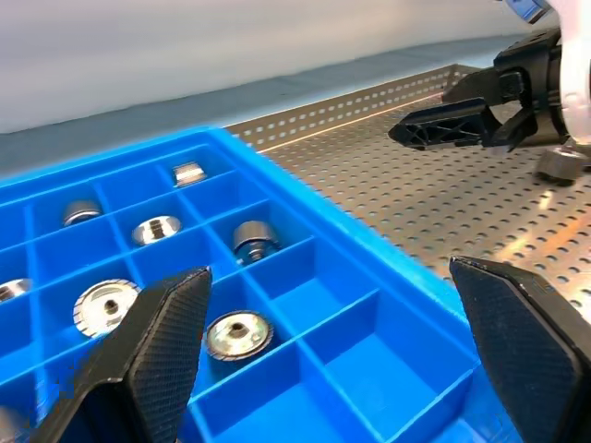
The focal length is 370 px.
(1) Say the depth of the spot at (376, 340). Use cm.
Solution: 20.0 centimeters.
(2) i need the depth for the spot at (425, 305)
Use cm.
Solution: 16.4 centimeters.
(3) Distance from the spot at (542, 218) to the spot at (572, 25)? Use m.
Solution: 0.168 meters.
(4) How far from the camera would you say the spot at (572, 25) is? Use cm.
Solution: 18.0 centimeters.
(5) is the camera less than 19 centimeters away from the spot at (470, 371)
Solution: Yes.
